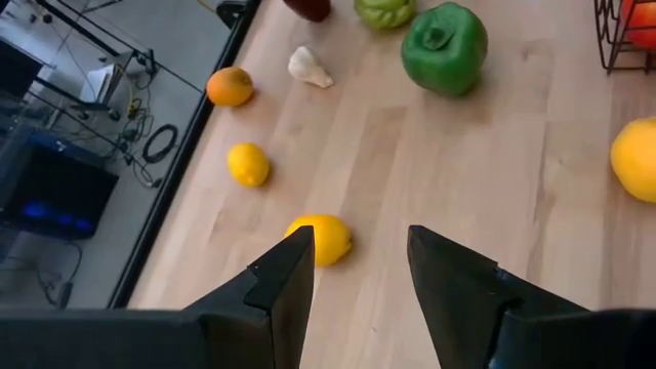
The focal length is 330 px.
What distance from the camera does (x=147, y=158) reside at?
231.5cm

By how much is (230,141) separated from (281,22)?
0.237 m

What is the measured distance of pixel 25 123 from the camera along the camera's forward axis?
7.062 feet

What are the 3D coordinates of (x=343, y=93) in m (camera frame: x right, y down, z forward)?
(0.017, -0.126, 0.444)

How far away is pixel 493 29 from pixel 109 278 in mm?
2332

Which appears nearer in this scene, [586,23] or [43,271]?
[586,23]

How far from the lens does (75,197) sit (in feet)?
7.124

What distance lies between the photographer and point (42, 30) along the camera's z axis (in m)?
2.712

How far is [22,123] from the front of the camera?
6.990 ft

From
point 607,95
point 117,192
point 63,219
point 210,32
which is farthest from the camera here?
point 210,32

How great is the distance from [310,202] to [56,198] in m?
2.407

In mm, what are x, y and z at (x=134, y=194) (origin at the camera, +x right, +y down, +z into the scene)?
(-1309, 41, 2203)

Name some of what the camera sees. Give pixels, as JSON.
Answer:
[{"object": "lemon", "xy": [320, 238]}]

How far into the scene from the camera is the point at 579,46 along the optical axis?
321 mm

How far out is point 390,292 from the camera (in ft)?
1.037

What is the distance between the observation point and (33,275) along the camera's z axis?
2.410 metres

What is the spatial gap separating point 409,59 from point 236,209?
0.946 feet

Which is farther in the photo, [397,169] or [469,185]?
[397,169]
